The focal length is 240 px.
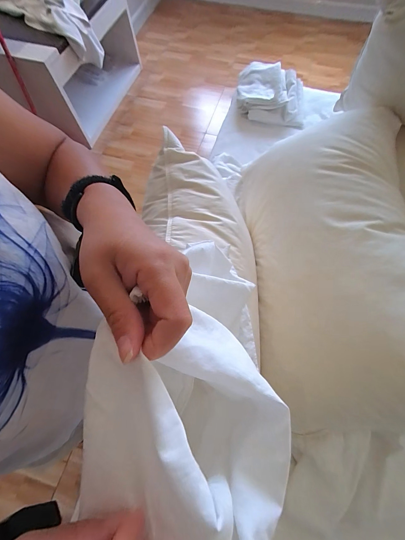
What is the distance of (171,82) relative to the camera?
1724 mm

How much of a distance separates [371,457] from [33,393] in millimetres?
621

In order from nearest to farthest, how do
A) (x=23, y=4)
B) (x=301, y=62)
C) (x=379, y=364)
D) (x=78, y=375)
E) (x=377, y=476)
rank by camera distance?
(x=78, y=375)
(x=379, y=364)
(x=377, y=476)
(x=23, y=4)
(x=301, y=62)

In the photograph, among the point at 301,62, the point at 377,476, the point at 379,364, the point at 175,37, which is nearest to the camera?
the point at 379,364

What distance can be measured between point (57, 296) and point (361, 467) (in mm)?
630

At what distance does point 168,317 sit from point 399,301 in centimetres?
40.0

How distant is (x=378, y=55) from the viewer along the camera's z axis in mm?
560

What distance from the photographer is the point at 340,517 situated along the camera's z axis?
45.1 cm

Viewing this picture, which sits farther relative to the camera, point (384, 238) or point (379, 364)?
point (384, 238)

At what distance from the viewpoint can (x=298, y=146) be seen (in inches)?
24.57

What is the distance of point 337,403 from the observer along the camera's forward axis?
0.397 metres

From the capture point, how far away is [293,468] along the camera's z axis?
1.558 feet

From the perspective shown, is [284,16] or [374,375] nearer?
[374,375]

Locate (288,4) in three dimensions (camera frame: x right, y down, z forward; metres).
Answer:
(0.683, -2.064, 1.886)

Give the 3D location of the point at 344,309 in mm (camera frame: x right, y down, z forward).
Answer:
(245, 67, 403)

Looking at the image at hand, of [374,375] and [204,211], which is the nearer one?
[374,375]

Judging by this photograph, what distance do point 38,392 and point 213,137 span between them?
5.376 ft

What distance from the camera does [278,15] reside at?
1.779 meters

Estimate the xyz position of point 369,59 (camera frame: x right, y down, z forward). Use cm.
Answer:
(42.0, -52.6, 59.3)

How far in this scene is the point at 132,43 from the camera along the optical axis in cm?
144.8

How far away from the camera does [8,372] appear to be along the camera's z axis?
0.164 meters

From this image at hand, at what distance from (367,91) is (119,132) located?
1407mm

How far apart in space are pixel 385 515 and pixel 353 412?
0.283 metres
